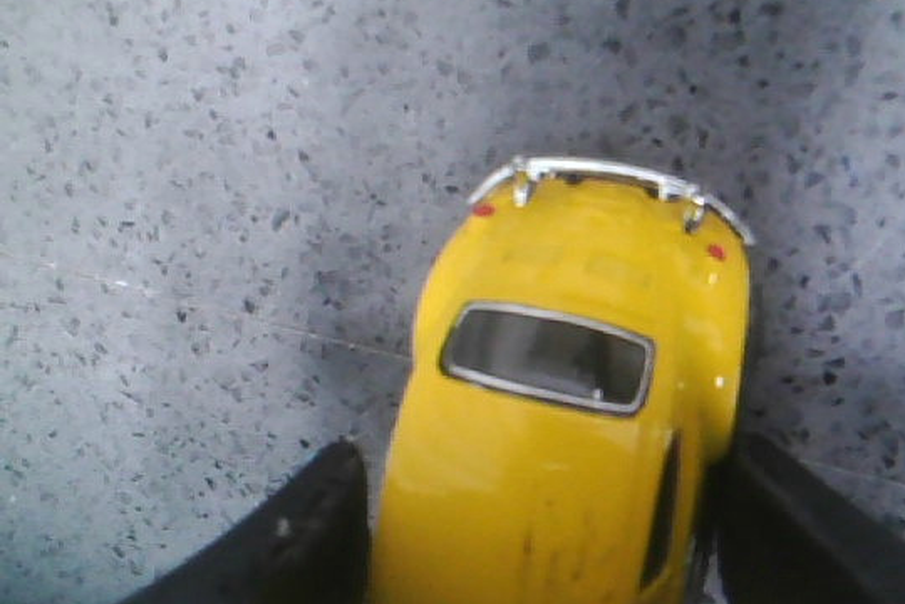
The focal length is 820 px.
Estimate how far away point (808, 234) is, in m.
0.115
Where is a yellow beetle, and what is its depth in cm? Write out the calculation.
Position in the image: (567, 413)
Endpoints: (395, 433), (701, 489)
Size in pixels = √((701 − 395)² + (489 − 433)²) = 311 px
Real size ≈ 3.7 cm
Distance from the camera = focal length × real size ÷ size in pixels = 820 × 3.7 ÷ 311 = 9.8 cm
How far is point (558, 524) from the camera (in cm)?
8.8
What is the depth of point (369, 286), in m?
0.138
